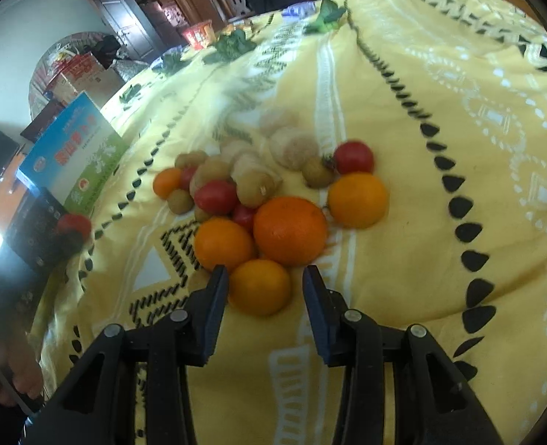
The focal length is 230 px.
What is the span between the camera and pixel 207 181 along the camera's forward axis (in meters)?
0.17

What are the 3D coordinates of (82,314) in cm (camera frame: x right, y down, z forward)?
(-20.0, 9.9, 16.0)

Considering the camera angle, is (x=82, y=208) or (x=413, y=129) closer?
(x=413, y=129)

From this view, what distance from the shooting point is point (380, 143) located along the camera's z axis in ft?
0.49

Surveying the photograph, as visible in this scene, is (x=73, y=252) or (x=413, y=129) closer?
(x=73, y=252)

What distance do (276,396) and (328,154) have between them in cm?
15.2

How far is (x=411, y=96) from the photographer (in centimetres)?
17.3

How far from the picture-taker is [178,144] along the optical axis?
26.9cm

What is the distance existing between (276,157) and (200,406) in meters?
0.18

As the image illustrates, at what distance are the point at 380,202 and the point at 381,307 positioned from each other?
5.9cm

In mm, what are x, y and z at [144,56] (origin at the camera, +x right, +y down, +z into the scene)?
(-1300, -1704, 1572)

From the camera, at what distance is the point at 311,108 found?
21.0 centimetres

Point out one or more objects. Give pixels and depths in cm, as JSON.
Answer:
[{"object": "small orange", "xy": [260, 286], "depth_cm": 11.8}, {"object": "bigger orange", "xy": [290, 230], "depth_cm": 12.5}]

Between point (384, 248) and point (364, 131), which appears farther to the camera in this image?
point (364, 131)

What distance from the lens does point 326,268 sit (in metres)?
0.13

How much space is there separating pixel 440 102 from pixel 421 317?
19.7 cm

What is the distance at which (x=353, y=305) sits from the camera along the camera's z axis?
0.358ft

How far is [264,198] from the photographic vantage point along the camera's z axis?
14.3cm
